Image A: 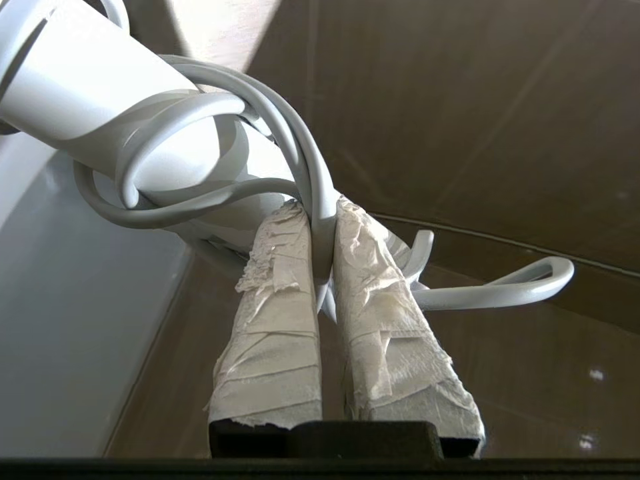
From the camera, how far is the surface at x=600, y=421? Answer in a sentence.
The distance between the camera and the surface at x=600, y=421 comes out to 111.0 cm.
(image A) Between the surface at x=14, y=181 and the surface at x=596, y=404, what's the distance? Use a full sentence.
The segment joining the surface at x=14, y=181 and the surface at x=596, y=404 has a length of 131.8 cm.
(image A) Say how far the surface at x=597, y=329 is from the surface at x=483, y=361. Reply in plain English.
Straight-line distance, the surface at x=597, y=329 to the surface at x=483, y=361: 32.0 cm.
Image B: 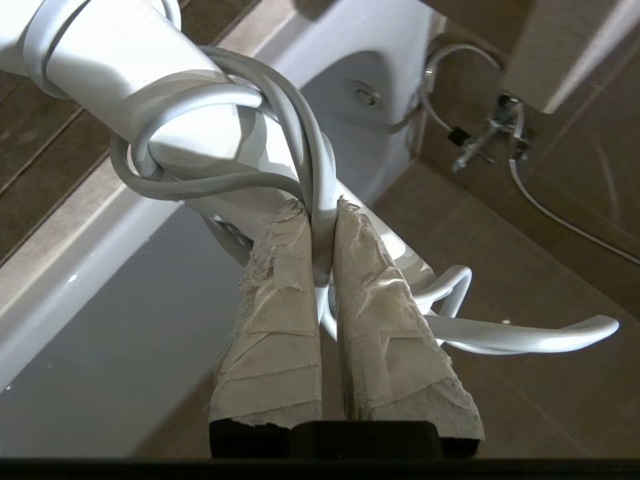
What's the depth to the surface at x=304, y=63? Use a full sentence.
The surface at x=304, y=63 appears at a camera distance of 46.6 cm.
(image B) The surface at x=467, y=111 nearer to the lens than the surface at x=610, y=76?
no
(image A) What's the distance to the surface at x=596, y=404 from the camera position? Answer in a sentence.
The distance between the camera and the surface at x=596, y=404 comes out to 112.4 cm.
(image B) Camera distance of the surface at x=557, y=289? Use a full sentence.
The estimated depth of the surface at x=557, y=289 from the camera is 108.6 cm.
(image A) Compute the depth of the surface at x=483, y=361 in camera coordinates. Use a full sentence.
From the lens, the surface at x=483, y=361 is about 115.2 cm away.
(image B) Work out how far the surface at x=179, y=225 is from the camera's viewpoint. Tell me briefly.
The camera depth at the surface at x=179, y=225 is 55.7 cm.
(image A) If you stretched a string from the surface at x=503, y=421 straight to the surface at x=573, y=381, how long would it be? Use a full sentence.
As the crow flies, the surface at x=503, y=421 to the surface at x=573, y=381 is 21.3 cm.
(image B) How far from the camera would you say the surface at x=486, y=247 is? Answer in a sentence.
The distance between the camera and the surface at x=486, y=247 comes out to 112.6 cm.
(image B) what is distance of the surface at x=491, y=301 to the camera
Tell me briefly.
The surface at x=491, y=301 sits 109.1 cm from the camera.
